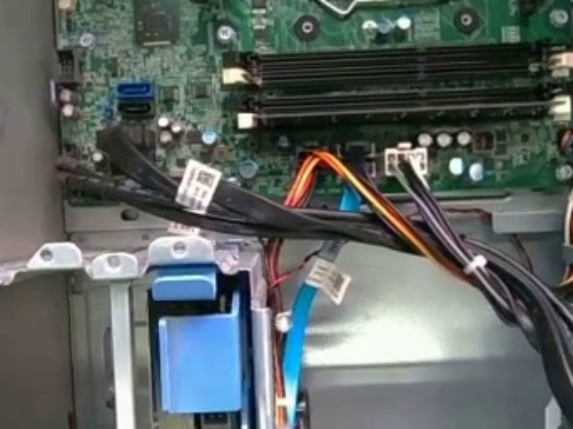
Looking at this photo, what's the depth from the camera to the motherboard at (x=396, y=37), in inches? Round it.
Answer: About 12 in.
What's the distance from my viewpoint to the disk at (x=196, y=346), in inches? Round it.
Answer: About 7 in.
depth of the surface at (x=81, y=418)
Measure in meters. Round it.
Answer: About 0.32 m.
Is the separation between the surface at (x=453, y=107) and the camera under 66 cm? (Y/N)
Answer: Y.
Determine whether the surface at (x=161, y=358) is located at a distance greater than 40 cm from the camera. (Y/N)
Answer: N.
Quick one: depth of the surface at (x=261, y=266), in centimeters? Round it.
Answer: About 25 cm.
